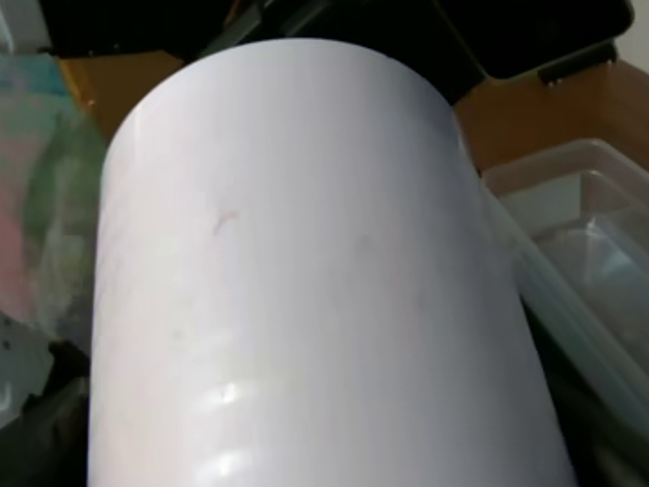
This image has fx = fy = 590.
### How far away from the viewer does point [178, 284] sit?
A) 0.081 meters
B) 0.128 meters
A

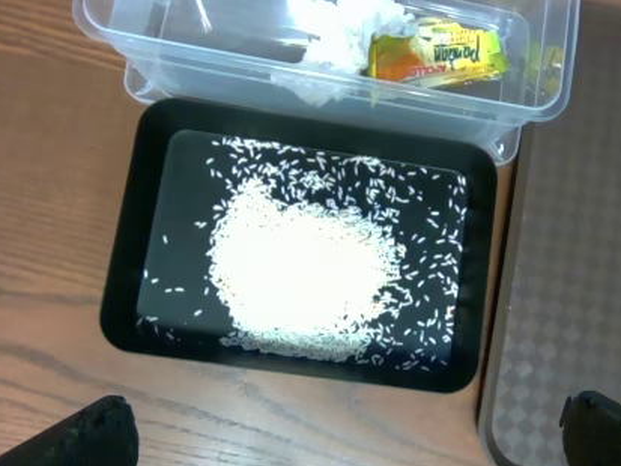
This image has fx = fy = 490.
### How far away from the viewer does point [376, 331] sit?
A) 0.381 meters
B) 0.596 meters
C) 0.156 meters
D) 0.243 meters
A

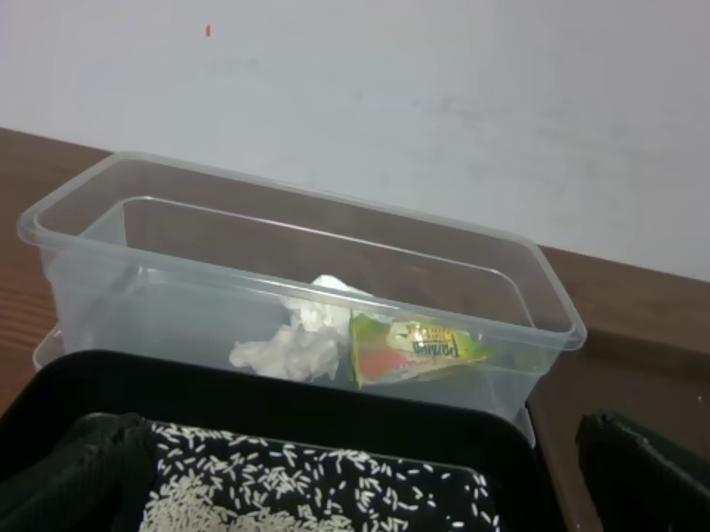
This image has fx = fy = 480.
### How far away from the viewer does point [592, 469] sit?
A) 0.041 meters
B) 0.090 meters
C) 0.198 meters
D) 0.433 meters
B

